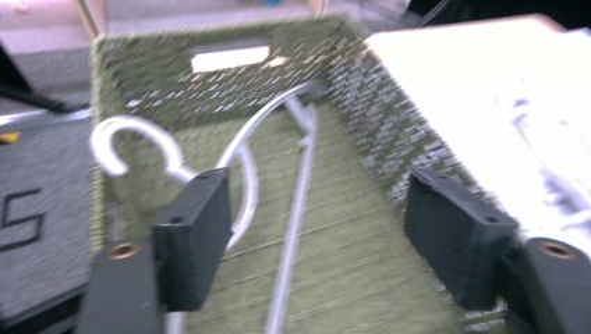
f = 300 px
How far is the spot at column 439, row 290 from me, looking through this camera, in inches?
11.2 in
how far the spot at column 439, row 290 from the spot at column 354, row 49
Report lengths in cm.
25.9 cm
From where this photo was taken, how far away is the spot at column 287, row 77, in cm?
37.3 cm
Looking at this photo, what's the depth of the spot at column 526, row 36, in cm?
62.2 cm
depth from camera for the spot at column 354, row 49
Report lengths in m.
0.329 m
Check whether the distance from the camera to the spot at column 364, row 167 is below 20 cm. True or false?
false
